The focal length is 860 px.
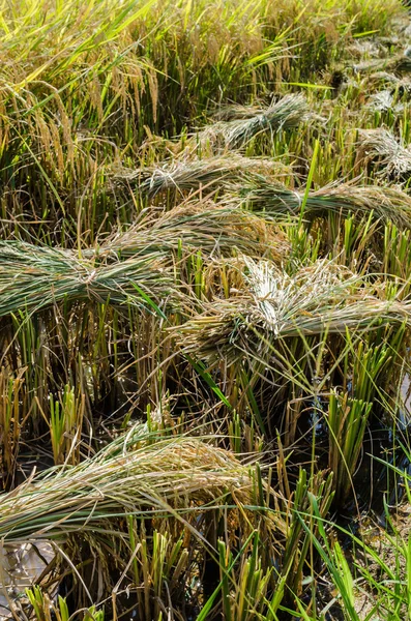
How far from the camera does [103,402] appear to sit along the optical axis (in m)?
2.40

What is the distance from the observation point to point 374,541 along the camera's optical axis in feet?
6.28

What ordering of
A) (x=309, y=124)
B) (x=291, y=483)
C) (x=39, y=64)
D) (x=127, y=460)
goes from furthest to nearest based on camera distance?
(x=309, y=124), (x=39, y=64), (x=291, y=483), (x=127, y=460)

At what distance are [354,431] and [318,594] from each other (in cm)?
42

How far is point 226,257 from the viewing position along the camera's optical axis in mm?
2582

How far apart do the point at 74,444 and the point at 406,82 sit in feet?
11.3

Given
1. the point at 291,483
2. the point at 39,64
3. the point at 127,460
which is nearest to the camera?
the point at 127,460

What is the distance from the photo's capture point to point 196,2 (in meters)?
4.13

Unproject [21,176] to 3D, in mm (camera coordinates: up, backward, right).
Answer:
(446, -2857, -613)

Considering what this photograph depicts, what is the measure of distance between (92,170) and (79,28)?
50 centimetres

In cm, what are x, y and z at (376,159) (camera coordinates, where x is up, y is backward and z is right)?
(64, -367, 73)

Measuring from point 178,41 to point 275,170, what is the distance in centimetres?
111

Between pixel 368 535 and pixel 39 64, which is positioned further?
pixel 39 64

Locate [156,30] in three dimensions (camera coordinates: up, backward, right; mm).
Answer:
(1243, -3811, -216)

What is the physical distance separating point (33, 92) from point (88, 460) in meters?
1.57

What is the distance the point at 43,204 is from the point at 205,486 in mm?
1484

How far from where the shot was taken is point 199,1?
4.18m

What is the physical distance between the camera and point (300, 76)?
4836 mm

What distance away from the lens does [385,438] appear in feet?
7.49

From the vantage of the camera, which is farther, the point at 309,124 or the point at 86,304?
the point at 309,124

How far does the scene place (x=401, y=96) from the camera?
462 cm

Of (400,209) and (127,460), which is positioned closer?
(127,460)

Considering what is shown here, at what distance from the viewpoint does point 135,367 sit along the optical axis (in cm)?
252
